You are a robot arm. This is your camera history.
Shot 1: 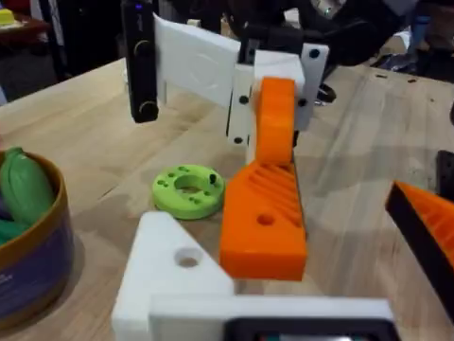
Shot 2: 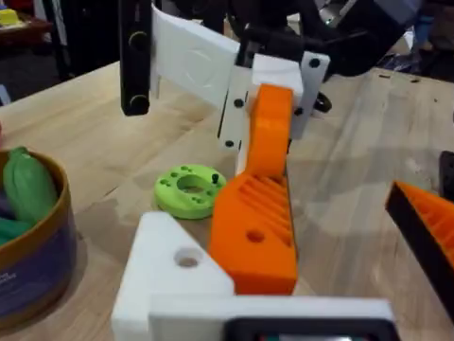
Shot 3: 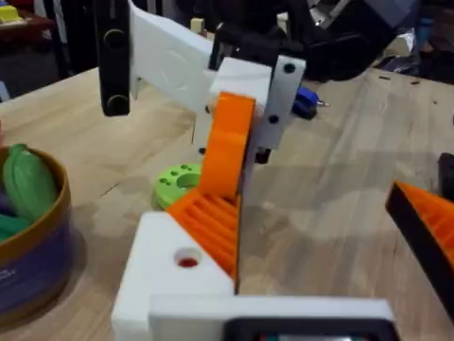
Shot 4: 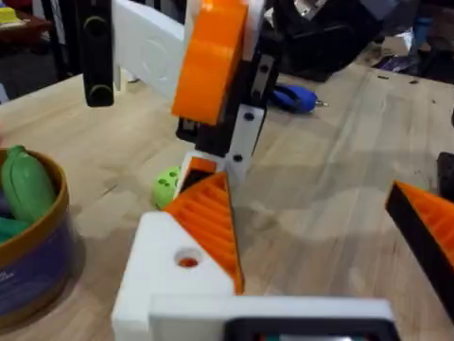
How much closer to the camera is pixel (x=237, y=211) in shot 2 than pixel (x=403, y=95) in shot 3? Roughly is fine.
59 centimeters
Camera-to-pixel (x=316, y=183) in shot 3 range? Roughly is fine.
47 centimeters
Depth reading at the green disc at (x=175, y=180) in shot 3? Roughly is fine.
43 centimeters
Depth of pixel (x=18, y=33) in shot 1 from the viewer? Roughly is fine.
137 centimeters
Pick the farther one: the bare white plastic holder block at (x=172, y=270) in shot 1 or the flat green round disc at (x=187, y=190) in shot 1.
the flat green round disc
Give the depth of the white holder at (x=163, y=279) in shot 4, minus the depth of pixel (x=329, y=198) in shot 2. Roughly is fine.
-33 centimeters
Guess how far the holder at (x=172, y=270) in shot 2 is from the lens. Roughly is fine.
12 centimeters
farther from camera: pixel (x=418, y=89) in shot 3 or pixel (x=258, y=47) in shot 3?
pixel (x=418, y=89) in shot 3
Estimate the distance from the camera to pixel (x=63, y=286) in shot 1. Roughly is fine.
31 centimeters
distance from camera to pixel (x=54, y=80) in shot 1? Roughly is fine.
292 centimeters
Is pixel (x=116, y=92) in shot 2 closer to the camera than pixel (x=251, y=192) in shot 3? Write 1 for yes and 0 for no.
0
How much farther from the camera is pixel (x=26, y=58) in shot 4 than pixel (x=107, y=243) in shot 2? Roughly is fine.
291 centimeters
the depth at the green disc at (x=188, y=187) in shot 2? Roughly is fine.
44 centimeters
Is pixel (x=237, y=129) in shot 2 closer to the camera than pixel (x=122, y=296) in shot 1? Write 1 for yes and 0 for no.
0
